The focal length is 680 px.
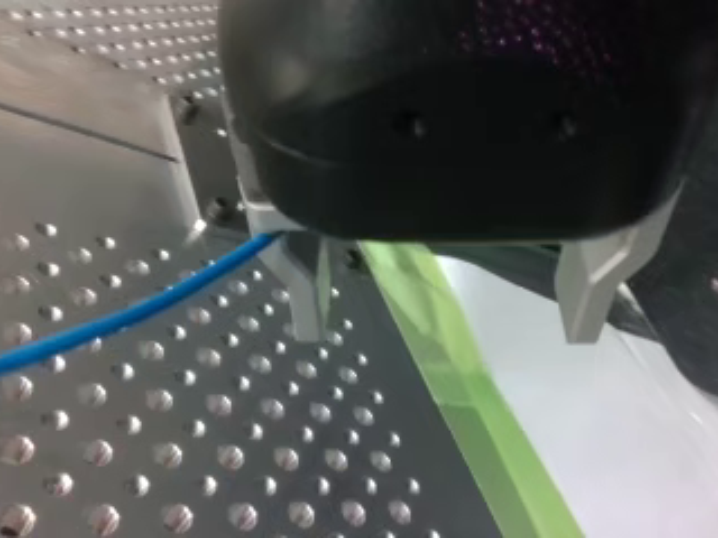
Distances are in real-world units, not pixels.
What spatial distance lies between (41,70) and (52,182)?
0.080 metres

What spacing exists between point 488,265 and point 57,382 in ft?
1.039

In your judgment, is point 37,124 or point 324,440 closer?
point 324,440

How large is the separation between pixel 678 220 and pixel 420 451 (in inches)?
16.81

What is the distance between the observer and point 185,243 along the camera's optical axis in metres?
0.279

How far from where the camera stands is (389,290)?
339mm

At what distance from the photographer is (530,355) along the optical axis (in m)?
0.373

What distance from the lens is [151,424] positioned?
0.674ft

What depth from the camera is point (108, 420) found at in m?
0.199

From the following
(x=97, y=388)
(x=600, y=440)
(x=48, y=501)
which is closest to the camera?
(x=48, y=501)

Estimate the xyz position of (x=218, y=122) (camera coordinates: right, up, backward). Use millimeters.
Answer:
(-73, 76, -362)

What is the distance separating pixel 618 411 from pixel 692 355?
172 millimetres

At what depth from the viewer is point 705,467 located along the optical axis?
39.1cm

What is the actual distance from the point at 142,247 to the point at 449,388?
5.67 inches

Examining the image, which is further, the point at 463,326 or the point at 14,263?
the point at 463,326

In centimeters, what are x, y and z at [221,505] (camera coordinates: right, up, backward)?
(-4.0, -6.8, -19.7)

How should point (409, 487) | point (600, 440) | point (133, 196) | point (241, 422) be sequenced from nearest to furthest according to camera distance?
point (241, 422), point (409, 487), point (133, 196), point (600, 440)

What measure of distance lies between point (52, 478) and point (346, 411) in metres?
0.108

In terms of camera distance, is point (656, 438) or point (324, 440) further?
point (656, 438)

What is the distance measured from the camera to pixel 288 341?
0.268m

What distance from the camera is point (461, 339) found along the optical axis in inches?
13.45

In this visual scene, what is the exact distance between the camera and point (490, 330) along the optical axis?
14.34 inches

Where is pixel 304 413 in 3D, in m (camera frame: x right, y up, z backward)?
(-0.020, -0.052, -0.243)
